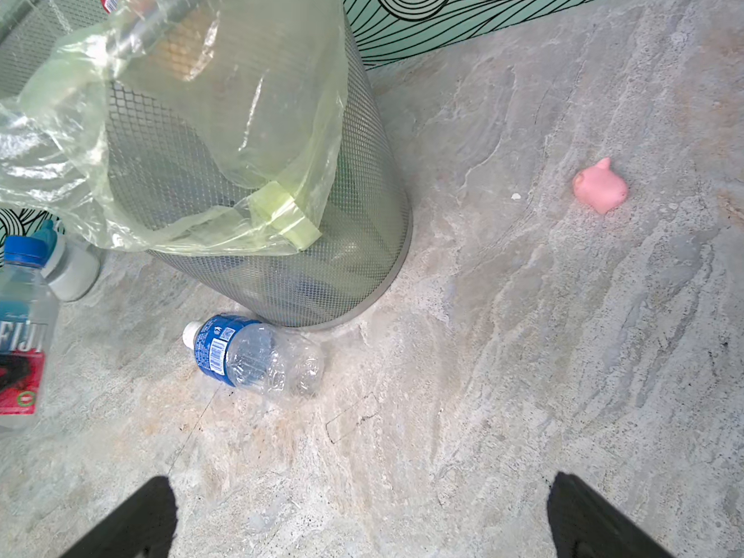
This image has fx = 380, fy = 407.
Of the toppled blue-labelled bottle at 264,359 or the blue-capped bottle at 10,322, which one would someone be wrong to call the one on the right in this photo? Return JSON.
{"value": "the blue-capped bottle"}
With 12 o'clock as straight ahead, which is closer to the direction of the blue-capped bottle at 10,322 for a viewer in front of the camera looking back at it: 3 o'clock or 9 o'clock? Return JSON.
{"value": "3 o'clock"}
